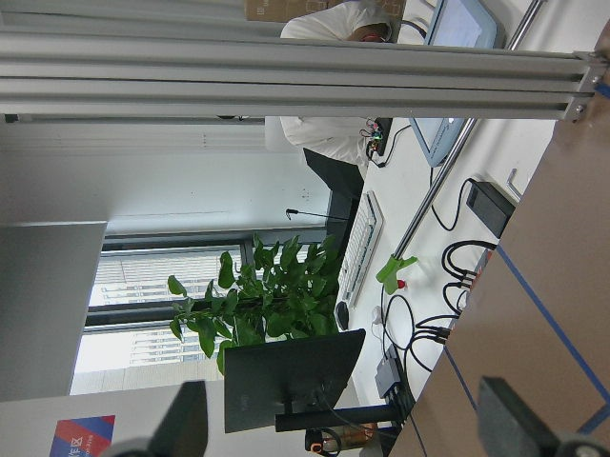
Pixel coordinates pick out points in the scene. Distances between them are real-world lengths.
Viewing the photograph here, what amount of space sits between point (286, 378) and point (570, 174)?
777mm

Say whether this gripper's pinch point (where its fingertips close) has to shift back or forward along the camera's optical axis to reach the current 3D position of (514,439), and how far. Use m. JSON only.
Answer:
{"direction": "back", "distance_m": 0.041}

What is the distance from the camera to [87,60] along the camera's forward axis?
0.345 m

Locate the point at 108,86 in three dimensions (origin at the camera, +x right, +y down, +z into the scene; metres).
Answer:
(-0.159, -0.114, 0.354)

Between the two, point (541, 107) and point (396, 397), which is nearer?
point (541, 107)

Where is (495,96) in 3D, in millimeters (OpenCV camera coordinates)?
(181, -127, 427)

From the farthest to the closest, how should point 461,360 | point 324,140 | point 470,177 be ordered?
1. point 324,140
2. point 470,177
3. point 461,360

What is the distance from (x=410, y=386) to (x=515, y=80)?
83.2cm

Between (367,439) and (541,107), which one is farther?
(367,439)

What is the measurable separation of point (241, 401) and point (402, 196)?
2.112ft

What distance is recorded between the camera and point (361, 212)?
1.313 m

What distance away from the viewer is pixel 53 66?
337 millimetres

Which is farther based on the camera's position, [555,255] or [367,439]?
[367,439]

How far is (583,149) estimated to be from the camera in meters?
0.467

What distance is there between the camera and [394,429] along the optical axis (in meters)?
1.138

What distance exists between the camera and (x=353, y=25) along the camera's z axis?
1375 mm

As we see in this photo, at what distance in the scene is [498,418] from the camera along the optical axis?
12.9cm

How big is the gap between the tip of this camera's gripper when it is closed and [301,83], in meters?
0.287

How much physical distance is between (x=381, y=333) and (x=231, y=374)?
18.57 inches

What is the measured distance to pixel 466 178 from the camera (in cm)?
82.1

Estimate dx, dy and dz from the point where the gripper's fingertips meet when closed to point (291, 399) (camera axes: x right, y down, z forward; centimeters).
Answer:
(-5.2, 37.9, 97.3)

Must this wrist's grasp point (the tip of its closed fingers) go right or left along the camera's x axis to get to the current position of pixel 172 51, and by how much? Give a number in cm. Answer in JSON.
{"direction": "left", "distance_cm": 11.8}

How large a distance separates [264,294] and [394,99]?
2685mm

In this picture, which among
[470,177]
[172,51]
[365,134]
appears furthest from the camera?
[365,134]

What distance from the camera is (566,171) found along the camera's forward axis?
0.491 metres

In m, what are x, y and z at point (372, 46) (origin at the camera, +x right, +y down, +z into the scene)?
(0.057, -0.159, 0.385)

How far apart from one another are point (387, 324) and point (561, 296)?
0.741 meters
